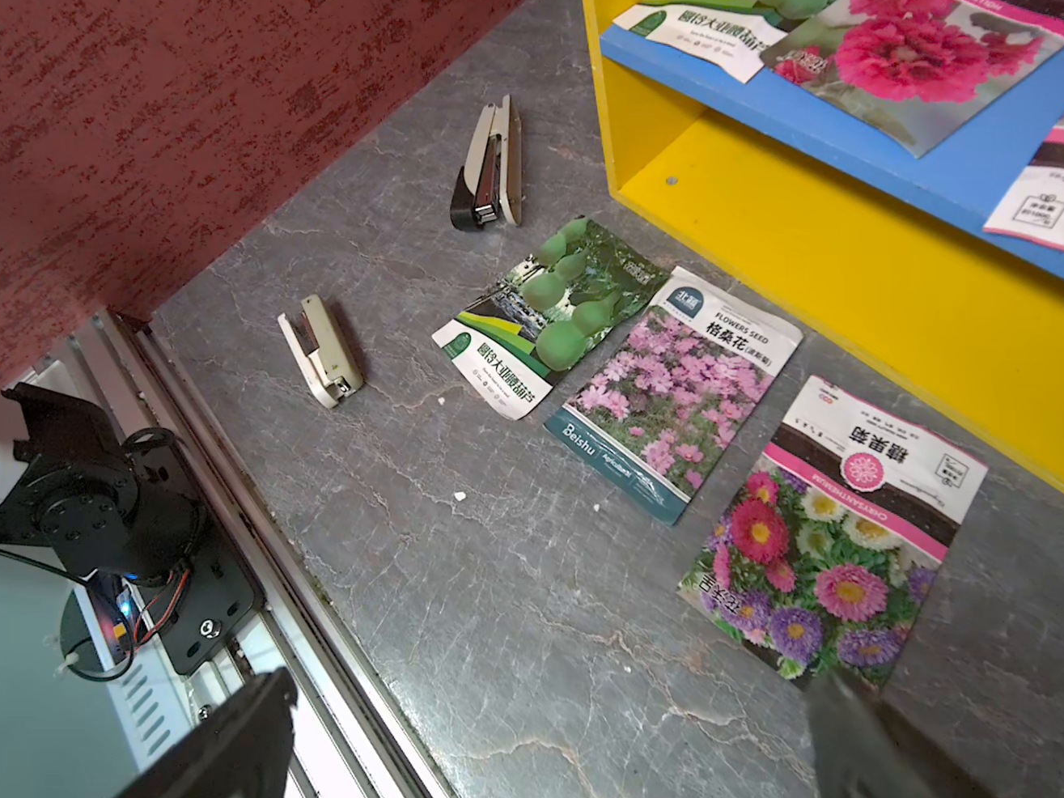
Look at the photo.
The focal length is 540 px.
After flipping this image so left swaps with right, is the aster bag @ (812,570) on the right or left?
A) left
B) right
A)
For a person standing where the camera is and facing the same way, which hand, right or left, is nearer to the aster bag @ (812,570)?
A) right
B) left
A)
